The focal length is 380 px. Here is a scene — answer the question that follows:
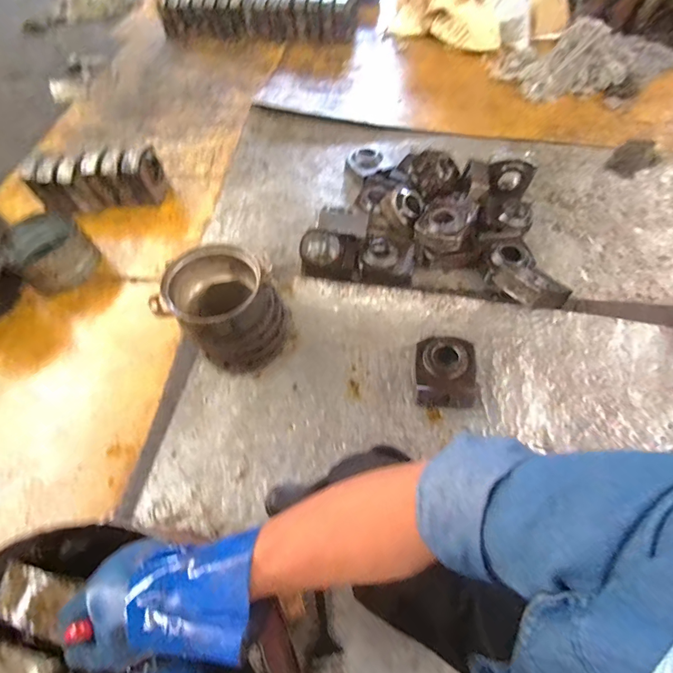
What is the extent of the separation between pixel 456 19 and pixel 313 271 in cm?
198.4

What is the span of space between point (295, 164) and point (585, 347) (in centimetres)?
138.4

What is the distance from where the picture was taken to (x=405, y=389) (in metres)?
1.111

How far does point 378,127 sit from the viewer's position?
193.7 cm

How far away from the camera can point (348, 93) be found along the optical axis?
86.56 inches

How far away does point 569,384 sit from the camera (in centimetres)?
110.2

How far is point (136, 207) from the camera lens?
1.610m

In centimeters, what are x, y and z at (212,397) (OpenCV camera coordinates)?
(-35.5, 17.6, 109.0)

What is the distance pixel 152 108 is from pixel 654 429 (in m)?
2.630

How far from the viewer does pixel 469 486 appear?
312 millimetres

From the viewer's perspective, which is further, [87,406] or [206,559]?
[87,406]

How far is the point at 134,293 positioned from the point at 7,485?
2.223 feet

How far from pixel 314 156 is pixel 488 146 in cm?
82.8

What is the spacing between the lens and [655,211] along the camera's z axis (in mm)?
1545

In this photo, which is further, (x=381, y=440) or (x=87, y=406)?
(x=87, y=406)

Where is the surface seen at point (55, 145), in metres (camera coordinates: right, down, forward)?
(-1.576, -1.070, 2.130)

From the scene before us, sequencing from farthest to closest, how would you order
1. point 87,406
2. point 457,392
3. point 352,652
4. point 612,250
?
point 612,250, point 87,406, point 457,392, point 352,652

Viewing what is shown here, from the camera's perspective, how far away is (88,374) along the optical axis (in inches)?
49.58

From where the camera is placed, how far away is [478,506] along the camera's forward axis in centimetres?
30.1

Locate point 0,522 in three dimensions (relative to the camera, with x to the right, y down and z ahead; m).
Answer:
(-0.869, 0.482, 0.981)

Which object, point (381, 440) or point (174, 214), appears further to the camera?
point (174, 214)

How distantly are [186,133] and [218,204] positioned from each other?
1.932 ft

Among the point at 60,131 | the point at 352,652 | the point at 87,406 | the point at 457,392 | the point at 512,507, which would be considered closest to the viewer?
the point at 512,507
